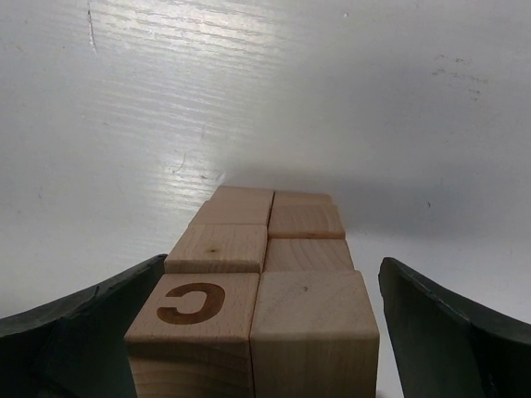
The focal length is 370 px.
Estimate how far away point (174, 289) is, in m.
0.102
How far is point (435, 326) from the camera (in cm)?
9.4
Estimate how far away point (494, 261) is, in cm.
20.6
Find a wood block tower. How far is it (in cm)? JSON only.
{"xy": [254, 329], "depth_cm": 8.4}
